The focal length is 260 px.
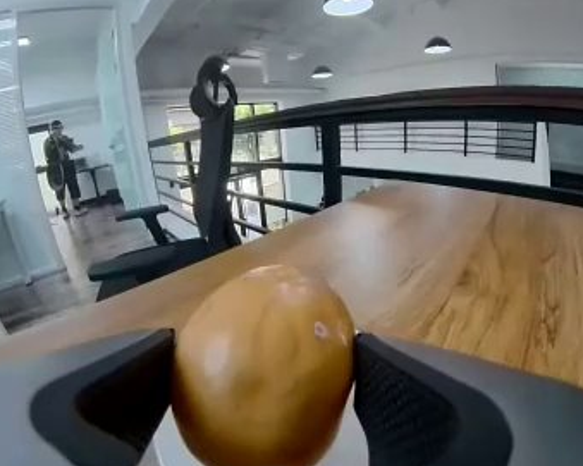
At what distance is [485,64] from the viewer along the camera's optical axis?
3.903 m

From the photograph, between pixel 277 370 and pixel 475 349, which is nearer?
pixel 277 370

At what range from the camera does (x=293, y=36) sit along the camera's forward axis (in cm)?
509.5

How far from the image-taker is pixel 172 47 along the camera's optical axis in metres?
4.349

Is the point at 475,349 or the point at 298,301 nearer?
the point at 298,301

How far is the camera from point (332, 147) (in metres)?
0.888

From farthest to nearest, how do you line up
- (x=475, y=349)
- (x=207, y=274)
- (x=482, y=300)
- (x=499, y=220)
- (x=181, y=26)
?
(x=181, y=26) > (x=499, y=220) > (x=207, y=274) > (x=482, y=300) > (x=475, y=349)

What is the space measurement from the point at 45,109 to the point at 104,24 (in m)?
2.471

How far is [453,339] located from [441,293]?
0.199ft

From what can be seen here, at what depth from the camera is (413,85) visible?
5.110 m

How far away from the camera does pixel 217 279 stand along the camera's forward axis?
11.63 inches

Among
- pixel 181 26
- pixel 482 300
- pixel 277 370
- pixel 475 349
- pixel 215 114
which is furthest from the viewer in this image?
pixel 181 26

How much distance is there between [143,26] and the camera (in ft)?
5.952

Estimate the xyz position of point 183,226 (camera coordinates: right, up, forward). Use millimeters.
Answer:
(-1140, 60, 2578)

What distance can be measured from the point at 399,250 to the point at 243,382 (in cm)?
29.5

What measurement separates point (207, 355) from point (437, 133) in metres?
6.768

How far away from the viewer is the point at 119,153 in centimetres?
246.8

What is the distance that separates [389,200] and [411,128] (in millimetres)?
6406

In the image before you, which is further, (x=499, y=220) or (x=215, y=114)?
(x=215, y=114)

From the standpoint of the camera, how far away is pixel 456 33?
392.3 centimetres

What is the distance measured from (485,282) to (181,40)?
6450 millimetres

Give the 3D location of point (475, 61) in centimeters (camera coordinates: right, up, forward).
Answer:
(379.3, 330.1, 400.4)

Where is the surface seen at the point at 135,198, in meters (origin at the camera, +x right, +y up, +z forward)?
(-1.674, 0.348, 2.455)
